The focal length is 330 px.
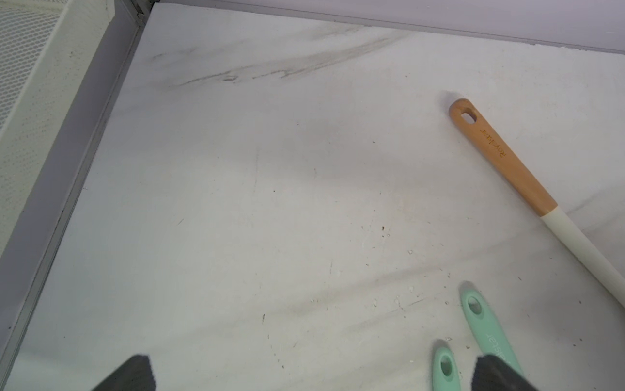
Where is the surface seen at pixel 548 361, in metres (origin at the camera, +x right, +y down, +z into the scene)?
(0.191, 0.125, 0.264)

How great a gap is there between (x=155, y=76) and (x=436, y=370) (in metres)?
0.386

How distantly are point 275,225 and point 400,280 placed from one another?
0.400 feet

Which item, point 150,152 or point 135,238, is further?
point 150,152

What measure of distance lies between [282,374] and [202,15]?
1.216 ft

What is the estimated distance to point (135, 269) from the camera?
0.301 metres

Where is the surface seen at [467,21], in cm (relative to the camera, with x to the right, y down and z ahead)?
(17.8, -18.7, 36.8)

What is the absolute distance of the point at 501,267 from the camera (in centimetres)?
28.7

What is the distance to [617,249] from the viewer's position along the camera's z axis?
28.7 cm

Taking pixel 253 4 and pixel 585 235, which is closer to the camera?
pixel 585 235

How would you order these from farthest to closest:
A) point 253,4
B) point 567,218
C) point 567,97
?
point 253,4
point 567,97
point 567,218

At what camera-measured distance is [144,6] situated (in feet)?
1.339

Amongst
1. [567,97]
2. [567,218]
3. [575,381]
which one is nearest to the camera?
[575,381]

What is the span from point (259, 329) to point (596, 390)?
0.891 feet

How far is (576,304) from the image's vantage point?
0.902ft

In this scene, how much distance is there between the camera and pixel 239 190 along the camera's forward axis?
1.045 feet

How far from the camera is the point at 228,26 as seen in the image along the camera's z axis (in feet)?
1.242

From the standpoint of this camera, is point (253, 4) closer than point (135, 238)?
No

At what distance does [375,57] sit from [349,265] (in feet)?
0.706

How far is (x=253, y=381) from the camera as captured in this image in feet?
0.883

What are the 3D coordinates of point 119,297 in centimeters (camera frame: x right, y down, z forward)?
(-17.1, 8.4, 29.4)

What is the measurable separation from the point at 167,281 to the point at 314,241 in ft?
0.445

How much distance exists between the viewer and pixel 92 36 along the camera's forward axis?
0.192 metres
